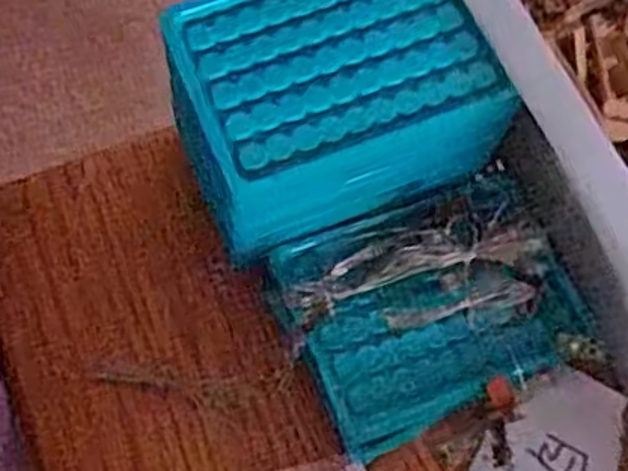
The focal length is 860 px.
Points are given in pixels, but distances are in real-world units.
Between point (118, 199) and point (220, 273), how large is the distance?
0.067m

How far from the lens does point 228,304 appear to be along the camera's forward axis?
402 millimetres

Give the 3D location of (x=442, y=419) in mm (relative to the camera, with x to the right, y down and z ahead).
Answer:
(57, 83, 398)

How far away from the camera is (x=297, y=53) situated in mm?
366

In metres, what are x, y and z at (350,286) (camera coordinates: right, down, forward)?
(0.016, 0.024, 0.400)

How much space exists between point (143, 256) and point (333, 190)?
0.336 ft

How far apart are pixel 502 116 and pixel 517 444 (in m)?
0.148

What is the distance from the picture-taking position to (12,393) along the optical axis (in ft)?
1.320

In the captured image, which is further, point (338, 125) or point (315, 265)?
point (315, 265)

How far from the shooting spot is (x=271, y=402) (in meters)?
0.395

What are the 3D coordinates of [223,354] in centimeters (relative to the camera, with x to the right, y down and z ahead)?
(-4.2, 5.5, 40.1)

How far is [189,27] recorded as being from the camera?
0.370 metres

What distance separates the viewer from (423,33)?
0.373m

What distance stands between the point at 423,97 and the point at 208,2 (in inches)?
4.01

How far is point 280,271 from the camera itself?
15.51 inches

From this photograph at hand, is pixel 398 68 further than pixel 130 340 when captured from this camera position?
No

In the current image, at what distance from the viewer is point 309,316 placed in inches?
15.49

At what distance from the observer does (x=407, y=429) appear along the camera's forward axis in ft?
1.294

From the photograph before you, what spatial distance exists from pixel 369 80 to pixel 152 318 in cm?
15.2

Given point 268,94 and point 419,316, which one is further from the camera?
point 419,316

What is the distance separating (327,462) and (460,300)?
95mm
